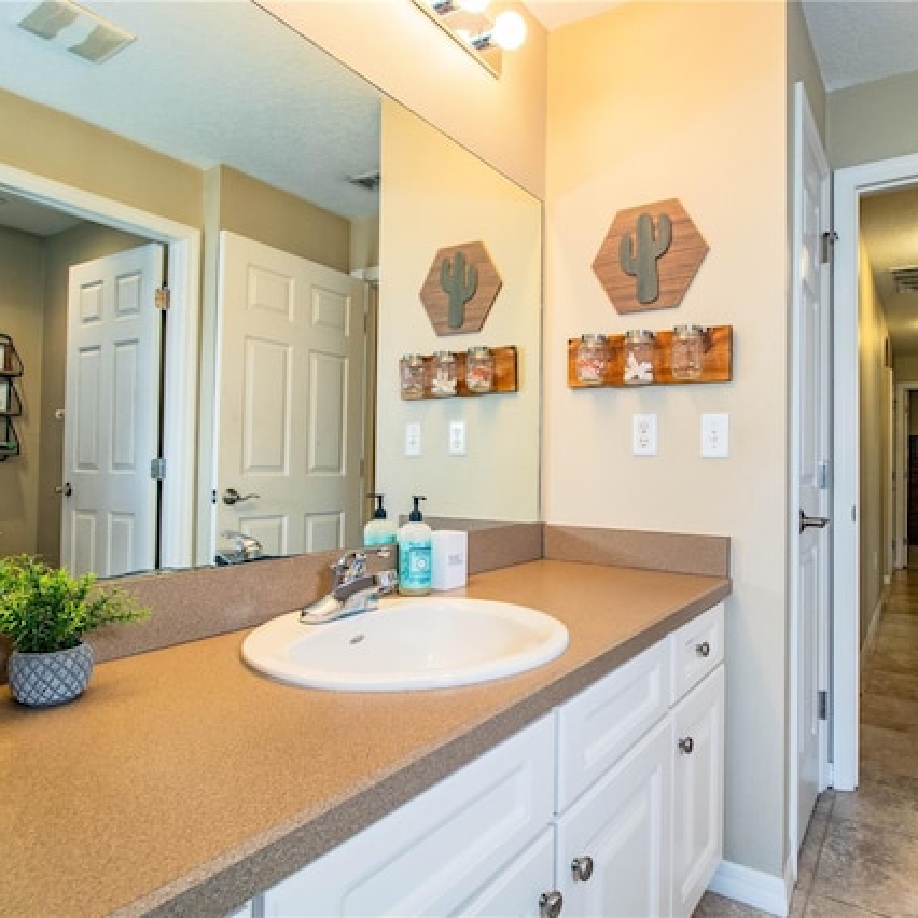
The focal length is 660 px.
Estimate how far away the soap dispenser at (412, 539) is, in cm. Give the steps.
Edge pixels: (414, 495), (414, 595)
Actual size ≈ 21.4 cm
Apparent size = 595 - 495 = 100 px
Depth = focal length * actual size / apparent size = 660 * 21.4 / 100 = 141.2 cm
